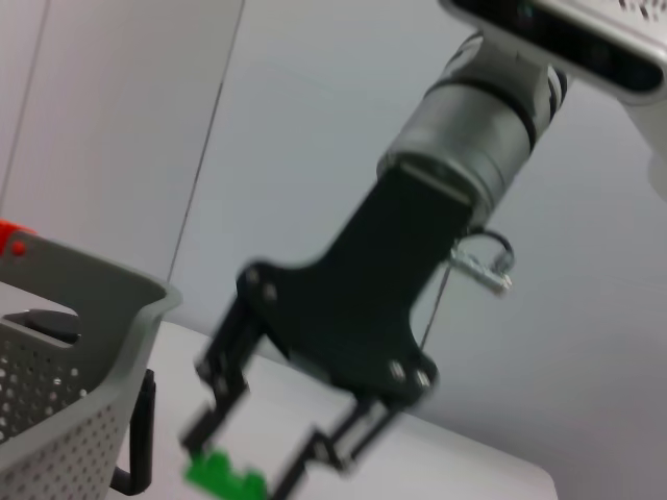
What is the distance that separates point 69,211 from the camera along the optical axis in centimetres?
70.2

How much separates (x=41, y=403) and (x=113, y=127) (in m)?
0.408

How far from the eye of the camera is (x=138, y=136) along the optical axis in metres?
0.795

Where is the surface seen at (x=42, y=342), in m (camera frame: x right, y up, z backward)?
(-0.180, -0.057, -0.407)

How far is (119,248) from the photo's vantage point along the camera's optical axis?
829mm

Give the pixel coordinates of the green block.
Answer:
[224, 474]

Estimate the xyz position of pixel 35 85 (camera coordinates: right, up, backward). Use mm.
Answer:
(-267, 154, -589)

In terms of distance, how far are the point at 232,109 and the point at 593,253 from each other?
0.535 meters

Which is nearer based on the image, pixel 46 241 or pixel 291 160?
pixel 46 241

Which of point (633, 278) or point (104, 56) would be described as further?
point (633, 278)

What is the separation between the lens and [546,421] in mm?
869

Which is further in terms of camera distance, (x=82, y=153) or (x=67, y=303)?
(x=82, y=153)

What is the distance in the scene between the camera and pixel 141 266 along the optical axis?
91.0cm

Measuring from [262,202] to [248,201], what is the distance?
0.067 ft

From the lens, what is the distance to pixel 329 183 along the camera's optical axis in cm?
90.3

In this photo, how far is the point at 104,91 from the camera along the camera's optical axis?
69.8 cm

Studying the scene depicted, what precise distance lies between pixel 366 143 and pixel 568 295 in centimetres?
34.2

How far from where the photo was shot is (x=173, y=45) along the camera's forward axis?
0.803 metres
